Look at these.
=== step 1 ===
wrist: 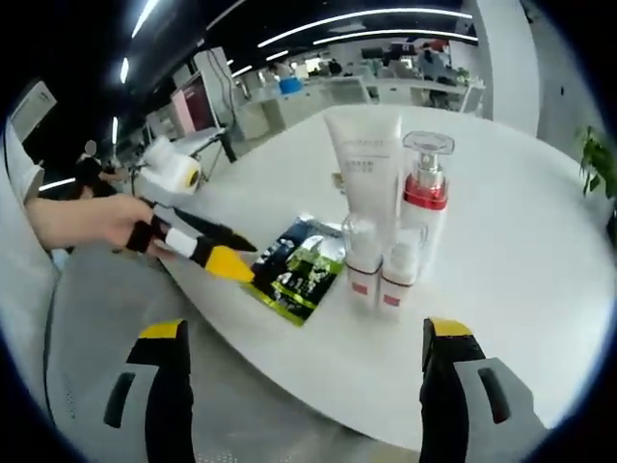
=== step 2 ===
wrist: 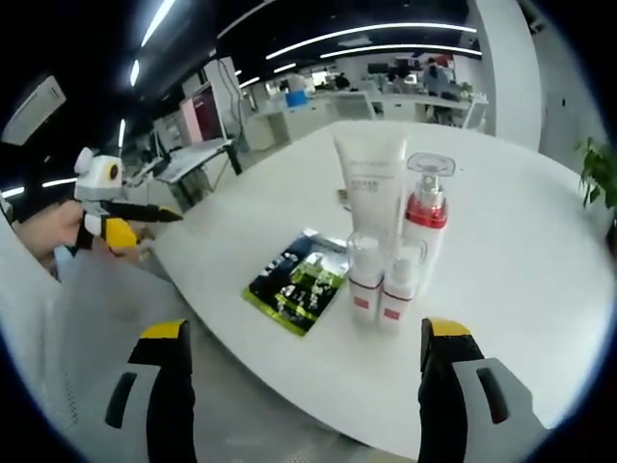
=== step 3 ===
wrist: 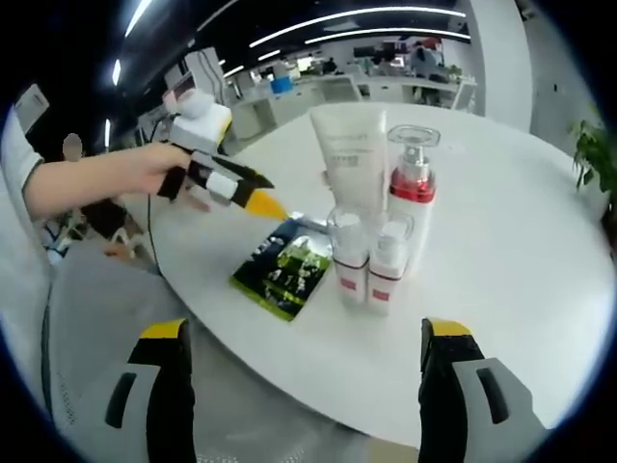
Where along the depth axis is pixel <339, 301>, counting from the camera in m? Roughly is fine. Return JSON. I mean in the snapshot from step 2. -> {"answer_m": 0.24}
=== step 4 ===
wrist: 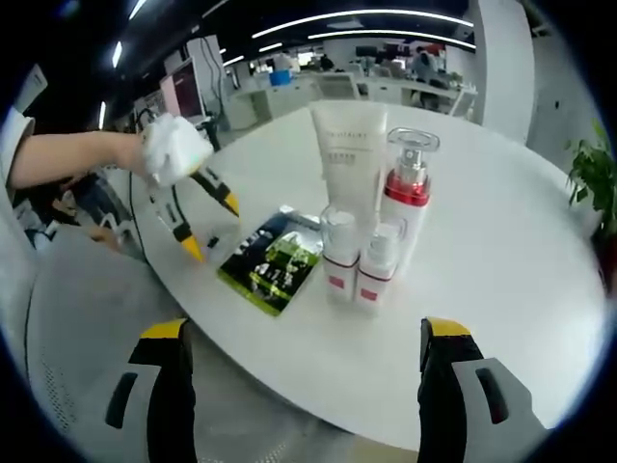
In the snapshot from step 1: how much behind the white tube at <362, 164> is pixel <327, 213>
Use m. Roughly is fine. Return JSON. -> {"answer_m": 0.19}
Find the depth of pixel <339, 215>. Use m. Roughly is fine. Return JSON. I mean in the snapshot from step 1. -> {"answer_m": 0.33}
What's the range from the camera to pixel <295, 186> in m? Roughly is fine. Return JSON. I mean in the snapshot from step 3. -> {"answer_m": 0.42}
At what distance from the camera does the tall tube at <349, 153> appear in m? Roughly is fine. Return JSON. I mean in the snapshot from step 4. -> {"answer_m": 0.15}
